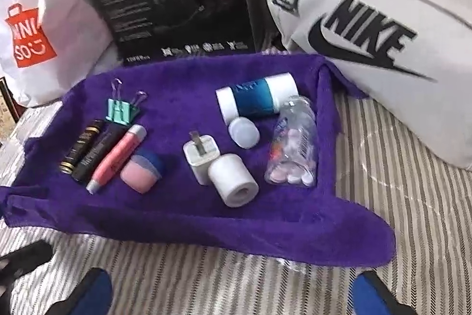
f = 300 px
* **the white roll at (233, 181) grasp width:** 3 cm.
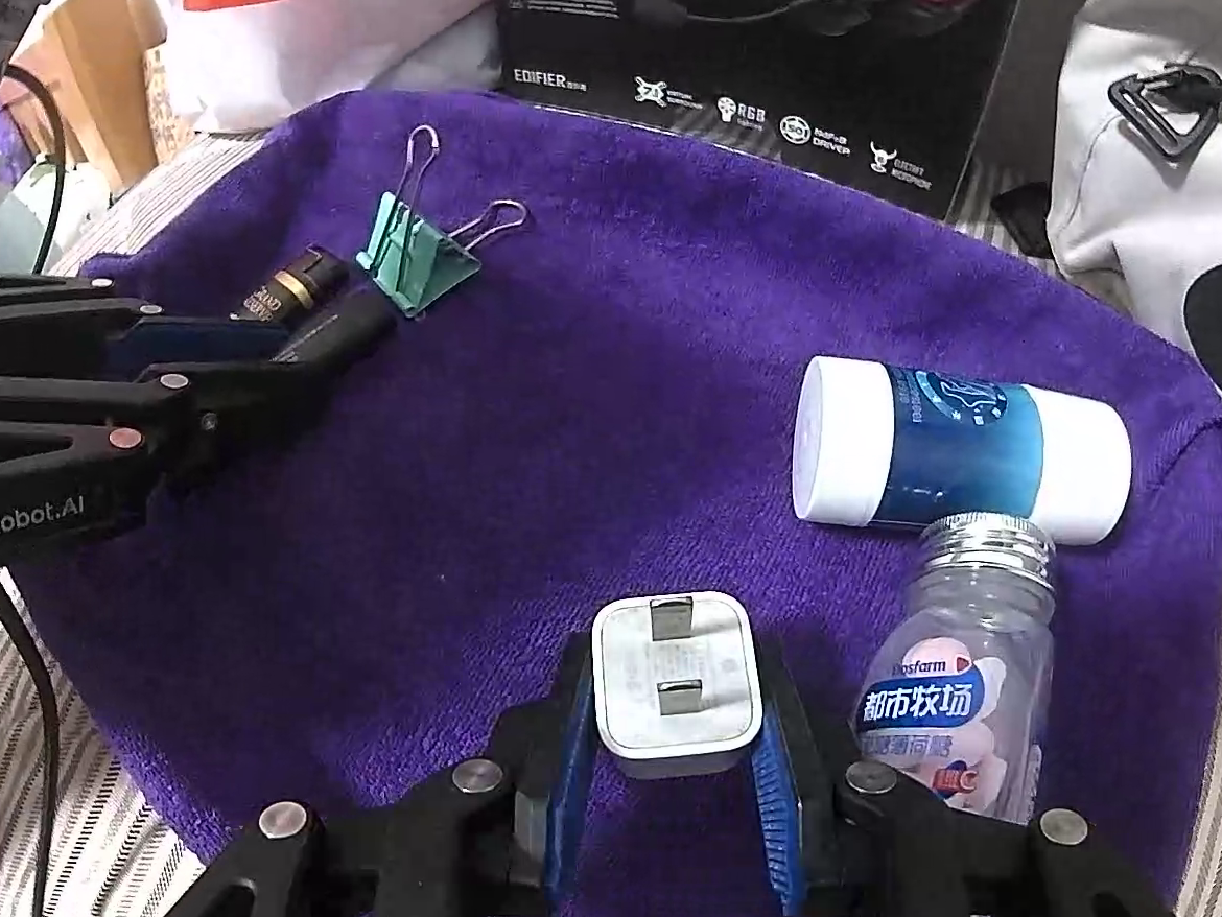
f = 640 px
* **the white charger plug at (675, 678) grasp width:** 3 cm.
